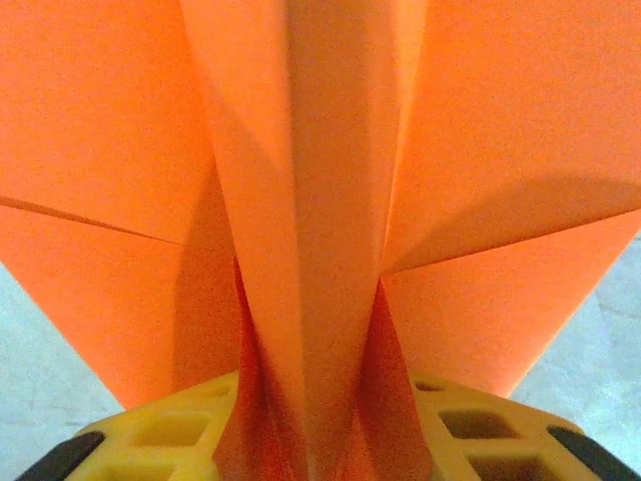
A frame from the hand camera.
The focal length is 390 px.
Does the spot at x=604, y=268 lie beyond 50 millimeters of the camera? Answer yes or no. yes
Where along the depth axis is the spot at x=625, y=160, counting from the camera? ~76 millimeters
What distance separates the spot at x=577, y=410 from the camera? ~90 millimeters
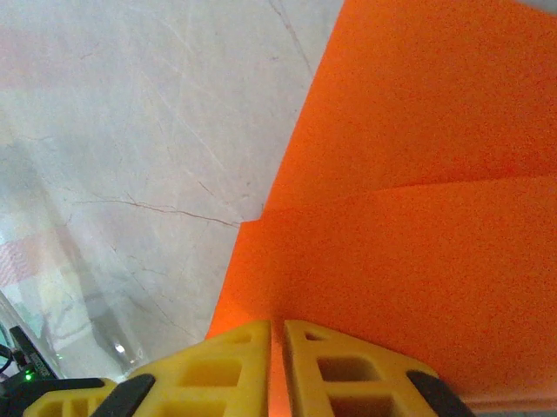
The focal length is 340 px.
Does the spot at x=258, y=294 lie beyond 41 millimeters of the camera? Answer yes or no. yes
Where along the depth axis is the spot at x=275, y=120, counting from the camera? ~74 millimeters
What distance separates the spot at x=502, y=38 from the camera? ~46 millimeters
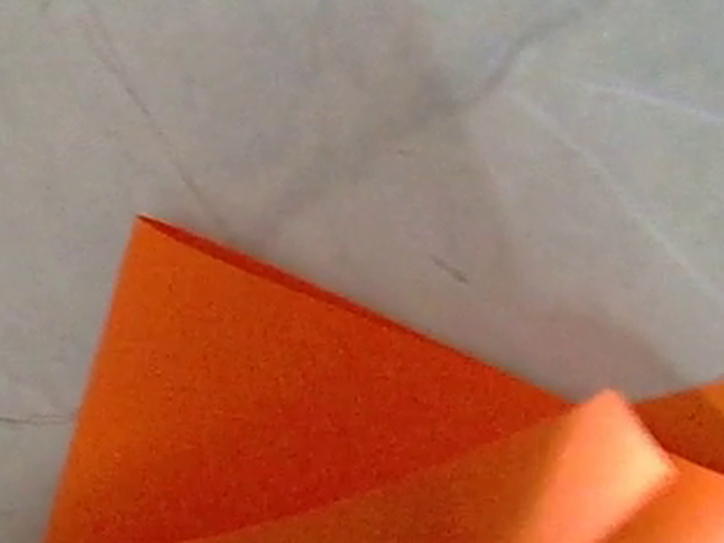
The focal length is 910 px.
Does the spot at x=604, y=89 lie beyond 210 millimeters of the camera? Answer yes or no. no
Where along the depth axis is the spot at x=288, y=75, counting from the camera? ~110 millimeters
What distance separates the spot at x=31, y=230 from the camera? ~123 millimeters
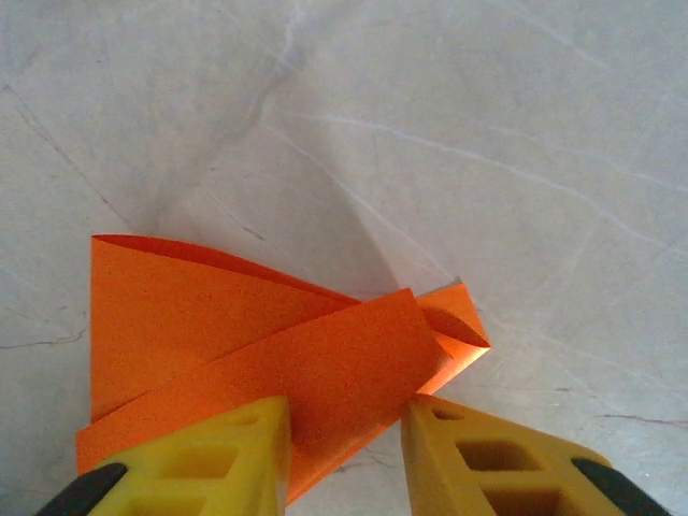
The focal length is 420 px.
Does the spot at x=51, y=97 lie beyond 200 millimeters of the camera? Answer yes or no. no
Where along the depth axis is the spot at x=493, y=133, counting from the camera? ~70 millimeters
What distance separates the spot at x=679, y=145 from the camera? ~65 millimeters
